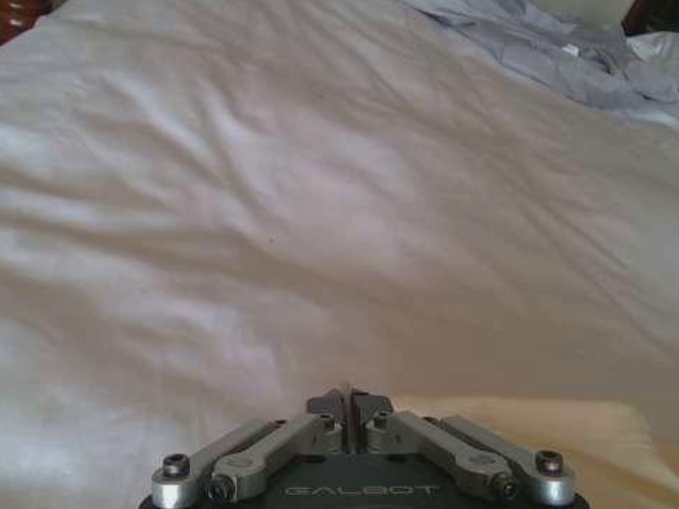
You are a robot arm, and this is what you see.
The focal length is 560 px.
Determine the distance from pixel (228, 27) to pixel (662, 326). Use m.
0.523 meters
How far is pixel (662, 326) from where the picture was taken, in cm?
44.7 centimeters
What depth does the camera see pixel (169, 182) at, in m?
0.375 meters
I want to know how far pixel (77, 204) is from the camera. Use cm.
32.3 centimeters
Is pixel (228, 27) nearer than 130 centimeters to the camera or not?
Yes
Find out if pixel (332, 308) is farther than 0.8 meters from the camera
No
